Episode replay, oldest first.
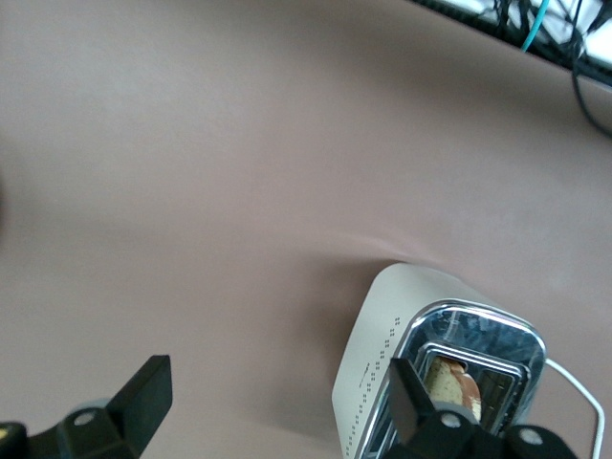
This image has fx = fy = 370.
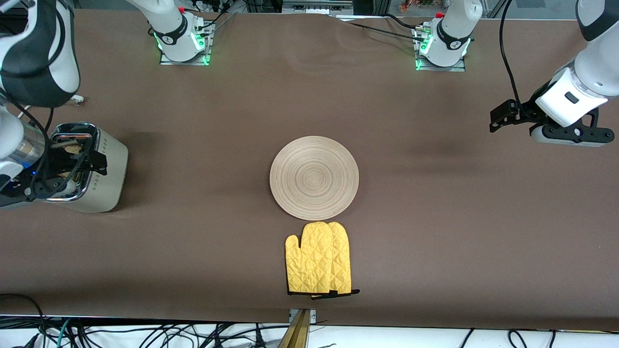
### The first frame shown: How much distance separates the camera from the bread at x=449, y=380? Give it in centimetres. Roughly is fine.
I'd say 35 cm.

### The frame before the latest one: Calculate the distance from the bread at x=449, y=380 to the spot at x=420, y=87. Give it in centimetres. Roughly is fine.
36 cm or so.

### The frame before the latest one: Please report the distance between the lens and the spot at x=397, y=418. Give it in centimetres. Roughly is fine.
It's about 13 cm away.

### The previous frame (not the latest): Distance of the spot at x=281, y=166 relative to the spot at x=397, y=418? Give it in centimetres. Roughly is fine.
Close to 40 cm.

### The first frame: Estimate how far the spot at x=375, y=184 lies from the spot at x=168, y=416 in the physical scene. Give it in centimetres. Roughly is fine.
Just about 45 cm.

